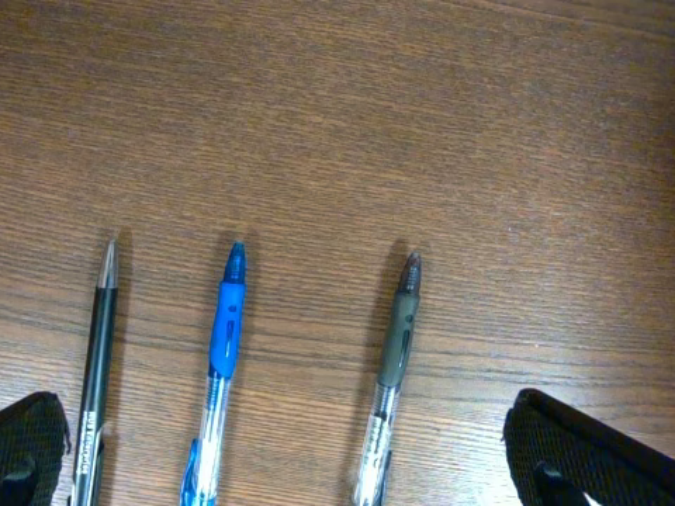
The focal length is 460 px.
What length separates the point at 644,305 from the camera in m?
0.214

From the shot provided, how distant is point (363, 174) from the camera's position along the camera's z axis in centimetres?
19.8

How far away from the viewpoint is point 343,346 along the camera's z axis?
0.202m

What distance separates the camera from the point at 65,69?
0.598 ft

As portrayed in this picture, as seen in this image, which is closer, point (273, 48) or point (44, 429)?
point (44, 429)

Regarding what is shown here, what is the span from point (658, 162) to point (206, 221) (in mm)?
197

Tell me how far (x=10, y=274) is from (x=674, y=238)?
29.1 centimetres

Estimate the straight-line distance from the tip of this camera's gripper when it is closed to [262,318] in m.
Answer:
0.106

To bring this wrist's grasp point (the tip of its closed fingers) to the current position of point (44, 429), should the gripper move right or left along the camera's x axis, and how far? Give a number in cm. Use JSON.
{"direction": "left", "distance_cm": 4.6}

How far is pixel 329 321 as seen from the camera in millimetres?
201

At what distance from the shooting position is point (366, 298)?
202mm

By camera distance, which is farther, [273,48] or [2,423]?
[273,48]

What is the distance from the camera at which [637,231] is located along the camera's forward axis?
211 millimetres

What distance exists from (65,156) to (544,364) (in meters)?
0.229

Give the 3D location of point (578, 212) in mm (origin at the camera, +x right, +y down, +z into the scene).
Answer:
(104, -17, 208)

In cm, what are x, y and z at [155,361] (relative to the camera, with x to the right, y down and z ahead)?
(-8.1, 4.8, 19.4)

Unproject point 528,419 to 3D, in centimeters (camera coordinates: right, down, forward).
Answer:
(3.7, 3.2, 9.2)

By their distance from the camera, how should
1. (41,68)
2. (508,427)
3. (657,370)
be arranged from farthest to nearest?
(657,370), (41,68), (508,427)

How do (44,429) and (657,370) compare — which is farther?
(657,370)

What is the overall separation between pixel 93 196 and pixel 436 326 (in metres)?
0.160

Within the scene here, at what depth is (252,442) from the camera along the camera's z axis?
0.201m

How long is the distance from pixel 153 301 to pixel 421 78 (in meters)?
0.150

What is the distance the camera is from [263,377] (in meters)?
0.200

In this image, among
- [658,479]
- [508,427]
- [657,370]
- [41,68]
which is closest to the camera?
[658,479]

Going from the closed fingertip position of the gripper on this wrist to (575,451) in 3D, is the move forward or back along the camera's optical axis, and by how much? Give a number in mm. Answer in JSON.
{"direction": "back", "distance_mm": 17}

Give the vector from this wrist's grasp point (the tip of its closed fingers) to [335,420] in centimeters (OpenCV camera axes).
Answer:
(0.9, 4.1, 11.0)

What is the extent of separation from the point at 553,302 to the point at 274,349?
0.407 ft
